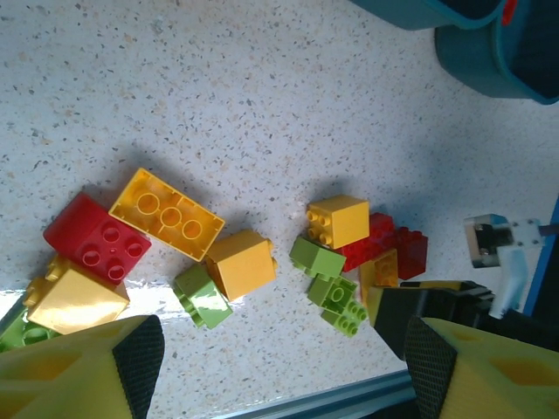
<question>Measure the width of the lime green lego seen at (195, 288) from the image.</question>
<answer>0.9 in or so.</answer>
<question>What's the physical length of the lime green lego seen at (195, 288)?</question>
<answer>It's 1.6 in long.</answer>
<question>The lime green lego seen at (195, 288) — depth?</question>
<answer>It's roughly 8.6 in from the lens.</answer>
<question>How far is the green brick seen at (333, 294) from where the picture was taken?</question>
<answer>I'd say 11.6 in.</answer>
